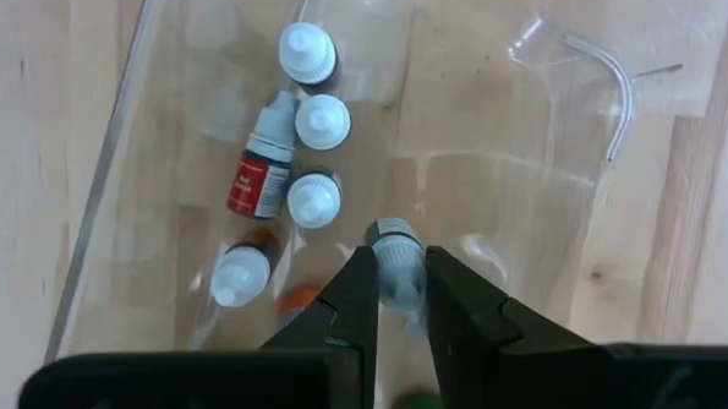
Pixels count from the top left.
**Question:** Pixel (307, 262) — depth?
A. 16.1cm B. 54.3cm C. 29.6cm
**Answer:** A

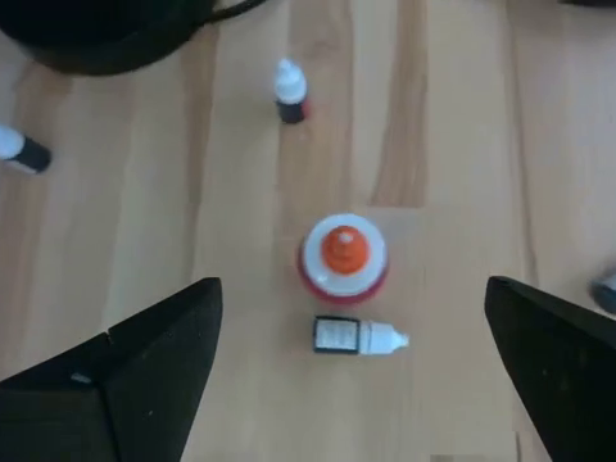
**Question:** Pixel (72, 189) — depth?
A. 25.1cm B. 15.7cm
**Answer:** A

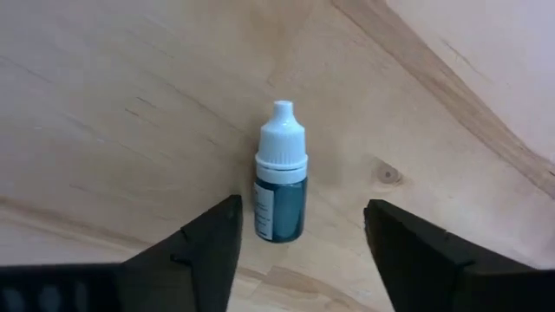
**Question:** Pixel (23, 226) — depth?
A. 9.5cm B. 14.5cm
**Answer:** A

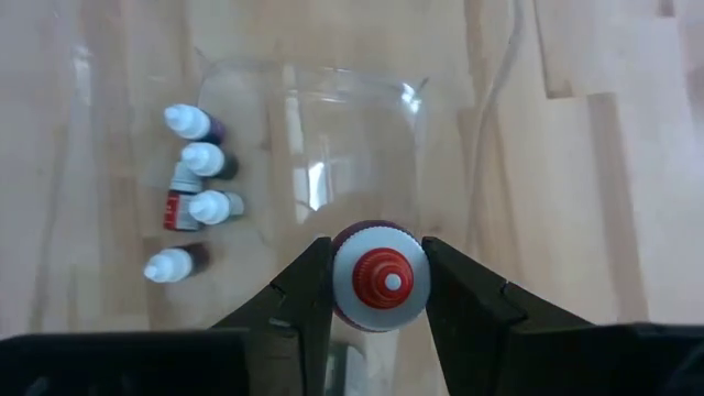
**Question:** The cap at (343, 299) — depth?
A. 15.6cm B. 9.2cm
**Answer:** B

